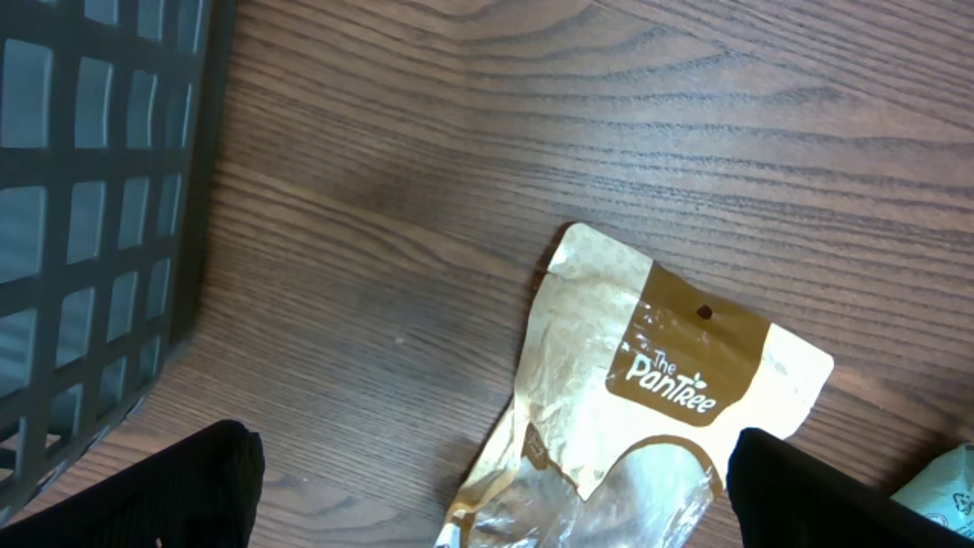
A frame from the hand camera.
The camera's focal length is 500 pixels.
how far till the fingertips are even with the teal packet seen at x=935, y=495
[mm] 101 millimetres.
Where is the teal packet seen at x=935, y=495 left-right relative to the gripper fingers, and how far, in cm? 22.3 centimetres to the right.
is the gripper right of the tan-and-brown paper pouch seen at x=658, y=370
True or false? False.
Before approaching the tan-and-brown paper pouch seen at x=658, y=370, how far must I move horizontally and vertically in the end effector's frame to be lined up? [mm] 78 millimetres to the right; 67 millimetres down.
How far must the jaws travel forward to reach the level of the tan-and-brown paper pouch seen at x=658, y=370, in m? 0.113 metres.
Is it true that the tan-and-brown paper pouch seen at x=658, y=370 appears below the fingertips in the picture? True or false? False.
